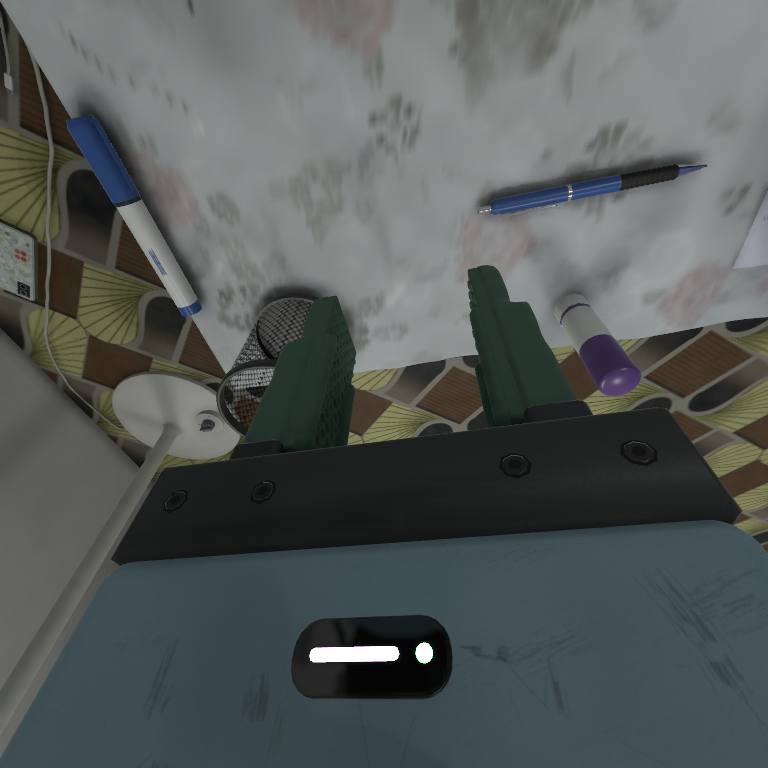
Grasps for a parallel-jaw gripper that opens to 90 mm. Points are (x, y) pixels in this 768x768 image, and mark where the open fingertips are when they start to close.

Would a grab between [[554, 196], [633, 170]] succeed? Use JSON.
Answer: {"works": false, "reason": "too_narrow"}

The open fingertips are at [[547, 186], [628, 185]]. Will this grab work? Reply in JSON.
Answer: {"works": false, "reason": "too_narrow"}

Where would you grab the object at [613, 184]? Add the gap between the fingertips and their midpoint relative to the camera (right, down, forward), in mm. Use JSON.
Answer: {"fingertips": [[582, 211], [588, 159]], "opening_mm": 32, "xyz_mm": [134, -131, 254]}

